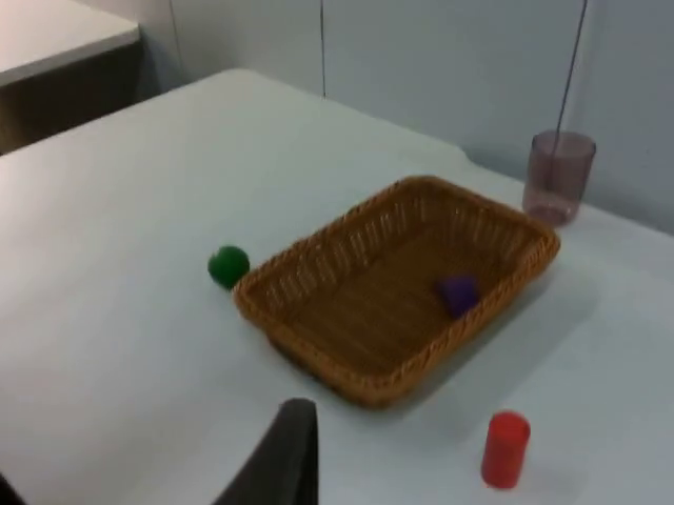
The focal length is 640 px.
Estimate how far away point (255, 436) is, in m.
0.52
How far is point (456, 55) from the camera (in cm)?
87.0
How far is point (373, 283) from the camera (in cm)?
66.2
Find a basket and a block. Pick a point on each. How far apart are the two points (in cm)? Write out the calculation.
Basket: at (358, 388), depth ~ 50.1 cm
Block: at (458, 294), depth ~ 60.3 cm
Offset in the image plane ~ 12.0 cm
Depth offset = 60.3 - 50.1 = 10.2 cm
Total distance = sqrt(offset in the image plane**2 + depth offset**2) = sqrt(12.0**2 + 10.2**2) = 15.7 cm
